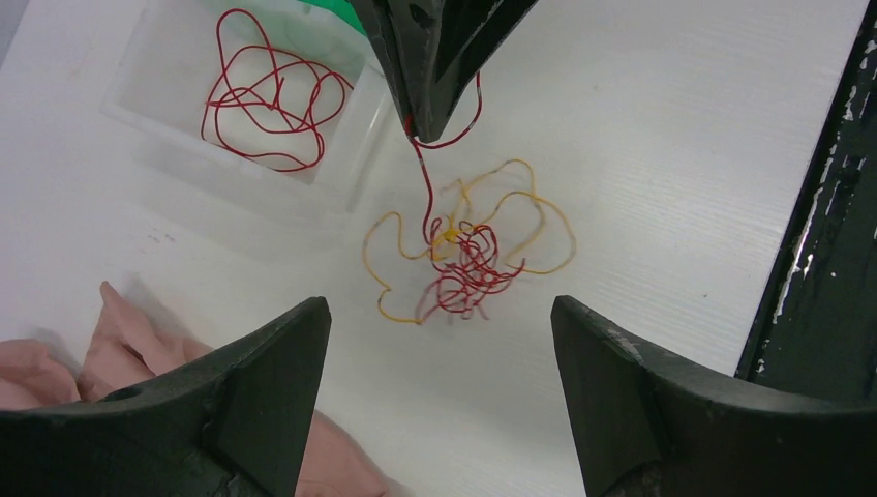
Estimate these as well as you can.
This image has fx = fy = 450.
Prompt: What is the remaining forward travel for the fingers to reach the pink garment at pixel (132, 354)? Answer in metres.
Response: 0.085 m

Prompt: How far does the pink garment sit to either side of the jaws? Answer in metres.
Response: 0.253 m to the left

